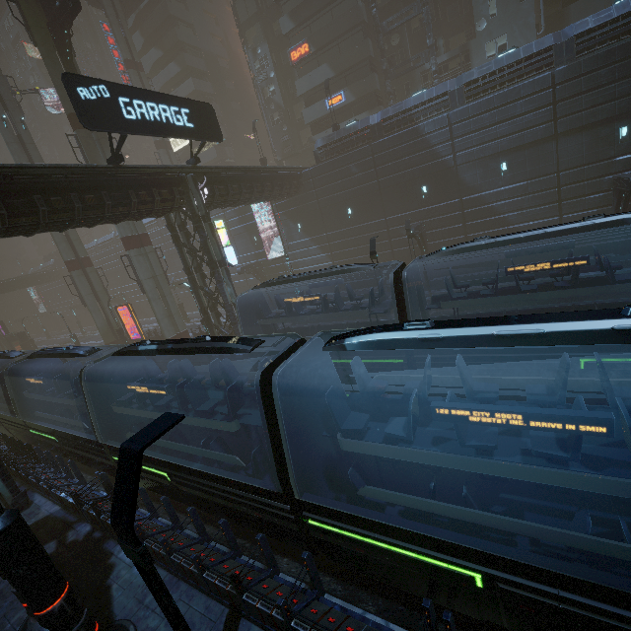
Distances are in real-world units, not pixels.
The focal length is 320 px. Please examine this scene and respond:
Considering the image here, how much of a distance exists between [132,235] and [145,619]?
25.5 m

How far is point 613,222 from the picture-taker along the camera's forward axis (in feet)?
27.5

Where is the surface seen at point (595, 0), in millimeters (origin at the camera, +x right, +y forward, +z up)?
(23421, 26344, 26303)

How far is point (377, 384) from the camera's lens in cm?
696

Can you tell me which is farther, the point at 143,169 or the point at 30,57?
the point at 30,57

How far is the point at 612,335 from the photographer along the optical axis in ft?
12.6

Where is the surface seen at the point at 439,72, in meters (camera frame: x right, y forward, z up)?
(12.78, 32.59, 25.11)

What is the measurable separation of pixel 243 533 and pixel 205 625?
9.65 ft

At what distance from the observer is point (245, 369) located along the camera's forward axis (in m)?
20.6

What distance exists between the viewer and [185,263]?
71.5ft

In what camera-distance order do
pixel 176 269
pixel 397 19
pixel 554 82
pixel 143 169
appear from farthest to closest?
pixel 176 269 → pixel 397 19 → pixel 554 82 → pixel 143 169

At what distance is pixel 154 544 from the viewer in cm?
800

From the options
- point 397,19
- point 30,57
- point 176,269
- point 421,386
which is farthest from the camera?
point 30,57

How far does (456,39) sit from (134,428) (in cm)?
4567

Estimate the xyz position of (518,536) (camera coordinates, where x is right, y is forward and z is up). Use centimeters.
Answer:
(344, 536, -376)

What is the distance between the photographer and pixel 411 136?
79.0 ft

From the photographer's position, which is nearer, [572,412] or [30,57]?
[572,412]

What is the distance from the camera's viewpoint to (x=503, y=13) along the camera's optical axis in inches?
1108

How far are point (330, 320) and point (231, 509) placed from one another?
9.33 m

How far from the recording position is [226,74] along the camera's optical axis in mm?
50031

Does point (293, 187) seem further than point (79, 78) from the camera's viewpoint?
Yes

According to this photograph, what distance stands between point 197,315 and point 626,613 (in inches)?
1656

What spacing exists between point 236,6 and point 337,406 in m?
50.6
